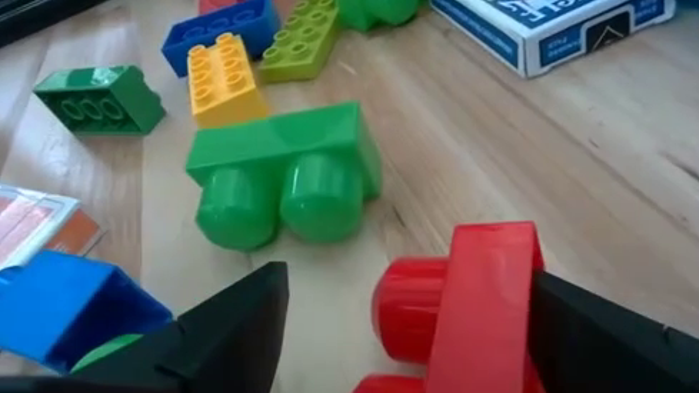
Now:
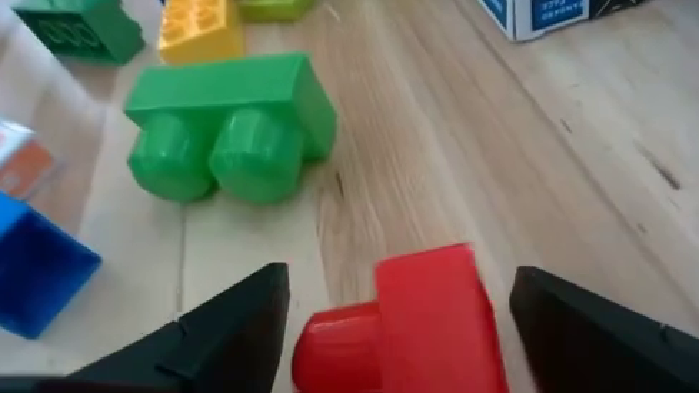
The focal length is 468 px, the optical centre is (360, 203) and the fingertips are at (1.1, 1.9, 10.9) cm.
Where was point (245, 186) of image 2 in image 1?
[317, 226]
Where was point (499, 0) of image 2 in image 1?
[509, 44]
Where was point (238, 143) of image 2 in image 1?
[306, 187]
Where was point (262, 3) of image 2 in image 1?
[281, 65]
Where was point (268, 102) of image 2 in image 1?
[330, 146]
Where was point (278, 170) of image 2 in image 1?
[348, 208]
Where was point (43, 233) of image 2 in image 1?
[126, 291]
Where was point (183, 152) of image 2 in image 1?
[250, 201]
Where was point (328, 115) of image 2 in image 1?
[376, 156]
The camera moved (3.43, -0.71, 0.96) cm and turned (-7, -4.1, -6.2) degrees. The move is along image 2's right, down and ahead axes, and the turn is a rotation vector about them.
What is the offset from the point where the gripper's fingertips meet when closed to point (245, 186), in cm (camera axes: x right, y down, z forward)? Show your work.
Same point in image 1: (317, 226)
Lens distortion: small
With the camera's turn undone = (317, 226) rotated by (7, 4.1, 6.2) degrees = (351, 166)
Parallax in x = 351 - 245 = 106 px
Pixels from centre = 351 - 360 = -9 px
Depth = (focal length · move right - pixels from centre · move ahead) / parallax = (468 · 3.43 - (-9) · 0.96) / 106 = (1605.24 - (-8.64)) / 106 = 1613.88 / 106 = 15.2 cm
Right of the camera = (x - centre x) · depth / focal length = (245 - 360) · 15.2 / 468 = -3.7 cm
Down from the camera = (y - centre y) · depth / focal length = (186 - 203) · 15.2 / 468 = -0.6 cm
Offset = (right, down, depth) - fingertips = (-3.7, -0.6, 15.2) - (1.1, 1.9, 10.9) = (-4.8, -2.5, 4.3) cm
Would the fingertips close on that exact spot? no
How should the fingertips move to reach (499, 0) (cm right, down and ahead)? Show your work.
Same point in image 1: (509, 44)
Lens distortion: small
With the camera's turn undone = (509, 44) rotated by (7, 4.1, 6.2) degrees = (576, -8)
Parallax in x = 576 - 499 = 77 px
Pixels from centre = 576 - 360 = 216 px
Depth = (focal length · move right - pixels from centre · move ahead) / parallax = (468 · 3.43 - 216 · 0.96) / 77 = (1605.24 - 207.36) / 77 = 1397.88 / 77 = 18.2 cm
Right of the camera = (x - centre x) · depth / focal length = (499 - 360) · 18.2 / 468 = 5.4 cm
Down from the camera = (y - centre y) · depth / focal length = (0 - 203) · 18.2 / 468 = -7.9 cm
Offset = (right, down, depth) - fingertips = (5.4, -7.9, 18.2) - (1.1, 1.9, 10.9) = (4.3, -9.8, 7.3) cm
Would the fingertips close on that exact spot? no
